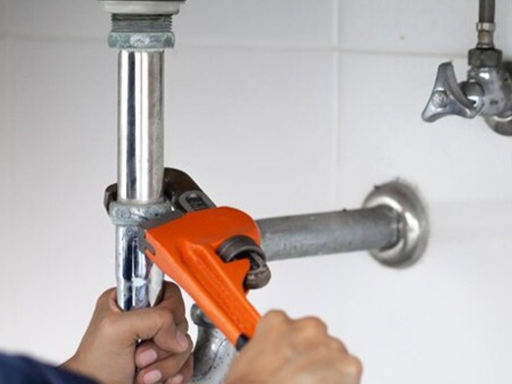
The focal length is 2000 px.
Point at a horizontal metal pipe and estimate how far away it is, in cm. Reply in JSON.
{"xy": [329, 233], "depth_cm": 149.3}
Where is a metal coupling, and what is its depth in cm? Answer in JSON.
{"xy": [141, 31], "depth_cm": 138.9}
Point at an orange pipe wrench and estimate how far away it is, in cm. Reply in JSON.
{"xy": [226, 304], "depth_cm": 126.3}
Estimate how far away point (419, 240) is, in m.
1.568
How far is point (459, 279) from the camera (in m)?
1.536
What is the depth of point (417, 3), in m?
1.543
